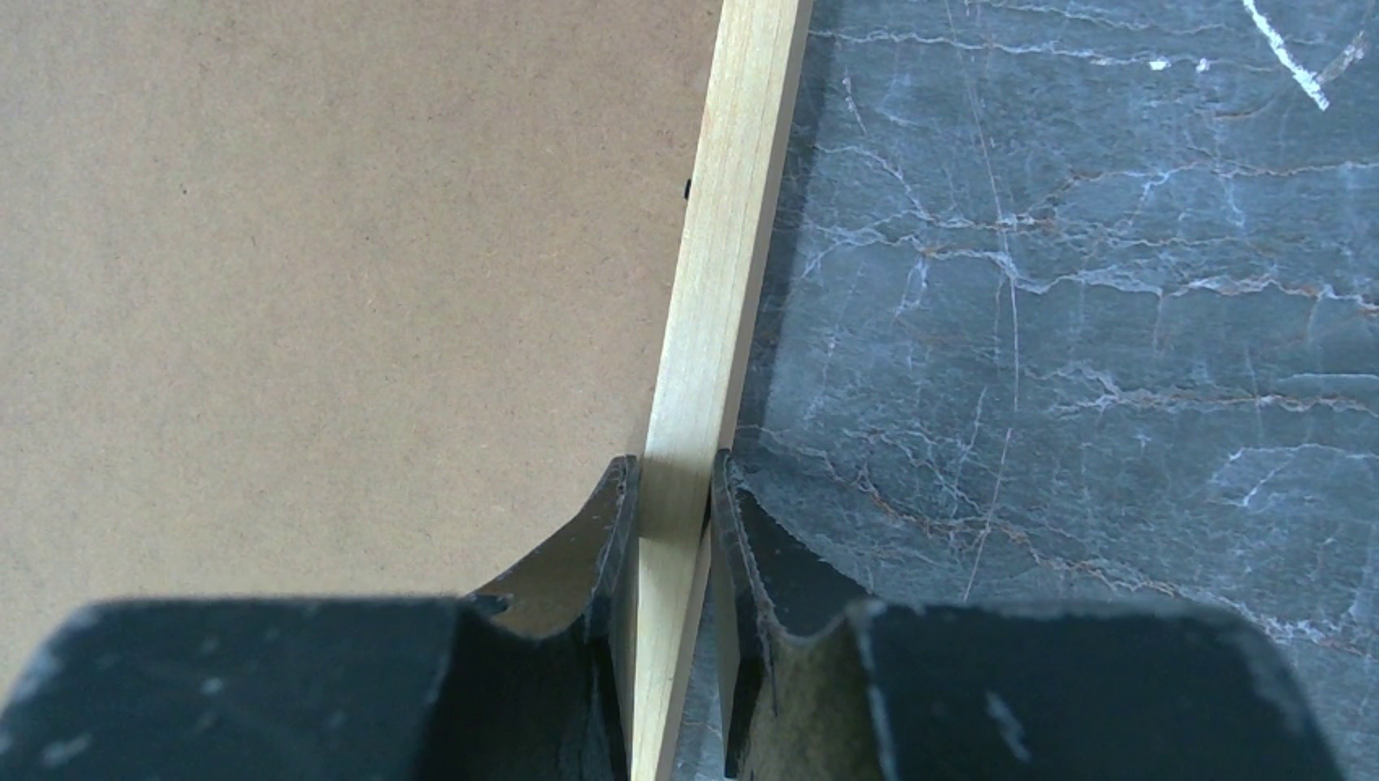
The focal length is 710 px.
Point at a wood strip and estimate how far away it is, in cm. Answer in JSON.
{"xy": [672, 589], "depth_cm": 14.8}
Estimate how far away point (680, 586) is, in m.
0.148
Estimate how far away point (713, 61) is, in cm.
15.0
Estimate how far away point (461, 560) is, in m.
0.171
